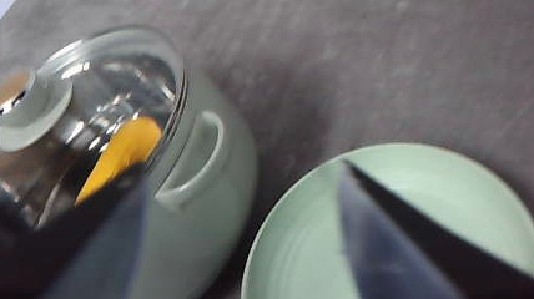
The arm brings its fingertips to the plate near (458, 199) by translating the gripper 0.147m to the right, 0.152m down and 0.211m forward.
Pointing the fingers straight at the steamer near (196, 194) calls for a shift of 0.031m to the left and 0.143m down.
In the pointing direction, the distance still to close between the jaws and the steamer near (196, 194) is 0.204m.
